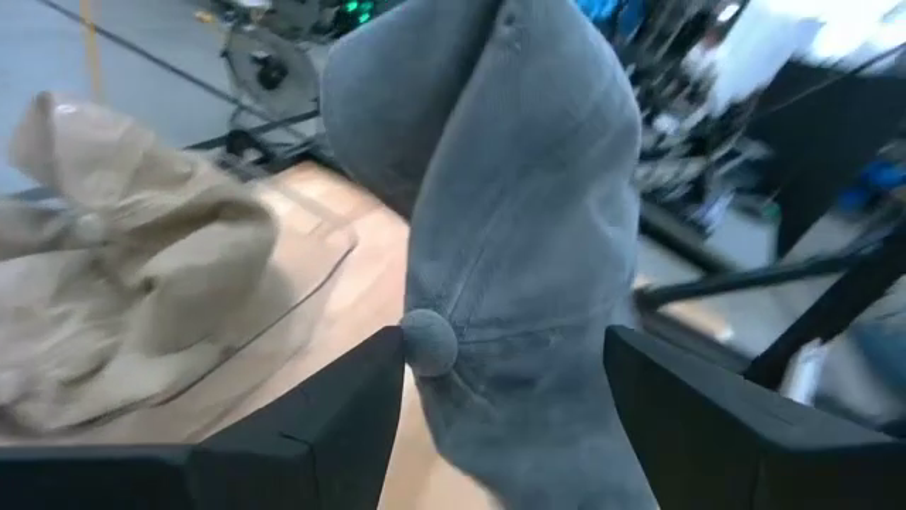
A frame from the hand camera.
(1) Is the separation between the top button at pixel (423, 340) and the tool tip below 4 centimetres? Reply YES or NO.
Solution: YES
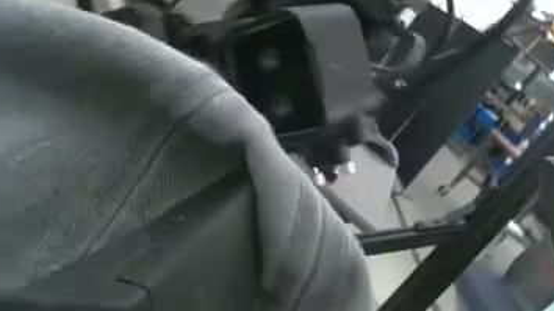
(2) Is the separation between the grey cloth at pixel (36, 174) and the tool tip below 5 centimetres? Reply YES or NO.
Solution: NO
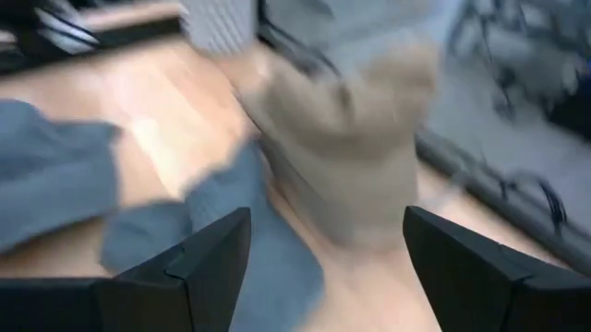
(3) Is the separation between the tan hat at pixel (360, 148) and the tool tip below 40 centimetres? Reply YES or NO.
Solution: YES
